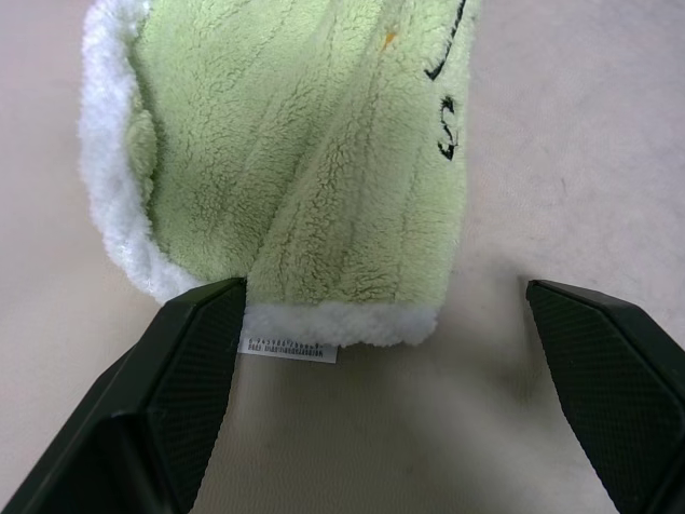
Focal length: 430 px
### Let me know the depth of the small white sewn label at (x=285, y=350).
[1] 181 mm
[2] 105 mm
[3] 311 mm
[2]

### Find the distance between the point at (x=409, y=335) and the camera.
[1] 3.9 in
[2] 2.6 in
[1]

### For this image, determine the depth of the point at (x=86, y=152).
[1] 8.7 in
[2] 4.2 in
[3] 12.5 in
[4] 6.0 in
[2]

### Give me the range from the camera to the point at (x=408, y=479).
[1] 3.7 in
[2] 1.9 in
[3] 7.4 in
[1]

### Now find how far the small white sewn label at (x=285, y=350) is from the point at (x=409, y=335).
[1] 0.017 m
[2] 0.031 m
[2]

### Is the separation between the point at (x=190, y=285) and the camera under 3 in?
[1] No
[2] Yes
[1]

